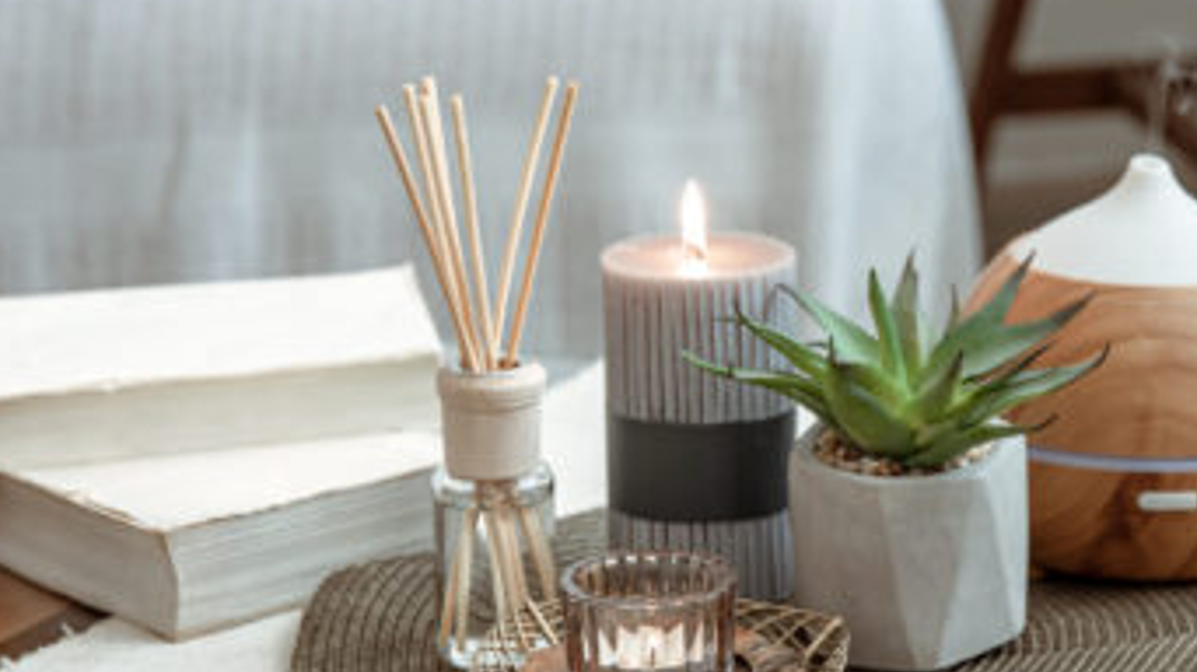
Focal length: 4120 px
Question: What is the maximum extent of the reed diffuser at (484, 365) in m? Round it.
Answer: 0.2 metres

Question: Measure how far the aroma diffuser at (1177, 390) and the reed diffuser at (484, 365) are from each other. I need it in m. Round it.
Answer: 0.3 metres

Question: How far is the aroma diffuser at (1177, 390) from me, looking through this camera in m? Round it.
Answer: 1.6 metres

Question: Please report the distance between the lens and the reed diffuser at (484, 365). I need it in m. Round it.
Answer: 1.6 metres

